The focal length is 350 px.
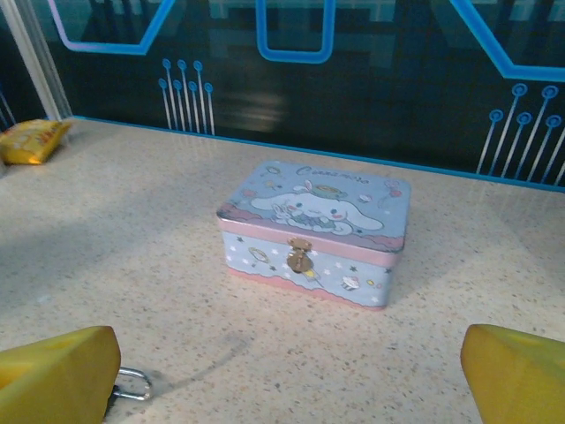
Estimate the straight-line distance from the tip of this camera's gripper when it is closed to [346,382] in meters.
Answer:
0.204

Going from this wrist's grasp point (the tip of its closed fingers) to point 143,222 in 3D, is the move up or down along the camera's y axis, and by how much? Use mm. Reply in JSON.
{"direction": "up", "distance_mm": 26}

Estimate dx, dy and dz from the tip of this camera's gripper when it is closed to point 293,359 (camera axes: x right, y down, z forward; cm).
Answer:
(0.7, 8.4, 19.0)

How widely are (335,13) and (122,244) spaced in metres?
0.450

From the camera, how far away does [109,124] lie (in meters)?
0.763

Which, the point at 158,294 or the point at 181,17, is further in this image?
the point at 181,17

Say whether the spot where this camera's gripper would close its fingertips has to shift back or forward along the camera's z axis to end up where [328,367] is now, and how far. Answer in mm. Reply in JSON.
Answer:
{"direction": "forward", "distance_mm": 184}

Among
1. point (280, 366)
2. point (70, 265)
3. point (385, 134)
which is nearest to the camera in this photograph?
point (280, 366)

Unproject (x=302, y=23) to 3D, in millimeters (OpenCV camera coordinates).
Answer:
(30, -306, 547)

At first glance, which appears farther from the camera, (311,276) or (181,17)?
(181,17)

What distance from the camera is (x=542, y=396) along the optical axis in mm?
66

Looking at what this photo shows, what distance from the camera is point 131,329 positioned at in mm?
311

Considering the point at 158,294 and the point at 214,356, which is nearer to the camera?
the point at 214,356

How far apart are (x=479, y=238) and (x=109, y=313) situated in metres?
0.412

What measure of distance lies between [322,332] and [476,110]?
1.390 ft

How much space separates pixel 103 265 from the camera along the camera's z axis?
38.2 centimetres

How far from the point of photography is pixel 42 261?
389 mm

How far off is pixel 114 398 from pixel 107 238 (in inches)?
8.47

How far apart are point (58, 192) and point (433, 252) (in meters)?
0.530

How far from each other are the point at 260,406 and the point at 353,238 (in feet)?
0.493

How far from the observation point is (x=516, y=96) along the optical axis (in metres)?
0.489

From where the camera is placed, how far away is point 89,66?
755 mm

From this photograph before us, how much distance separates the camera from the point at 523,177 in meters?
0.540

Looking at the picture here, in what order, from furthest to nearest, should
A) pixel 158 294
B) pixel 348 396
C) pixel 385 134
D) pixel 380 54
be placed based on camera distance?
1. pixel 385 134
2. pixel 380 54
3. pixel 158 294
4. pixel 348 396

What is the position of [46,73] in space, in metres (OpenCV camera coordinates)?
(-0.541, -0.323, 0.780)

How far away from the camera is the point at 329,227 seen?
309 millimetres

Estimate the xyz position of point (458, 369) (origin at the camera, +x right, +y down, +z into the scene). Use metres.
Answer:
(0.140, 0.123, 0.273)
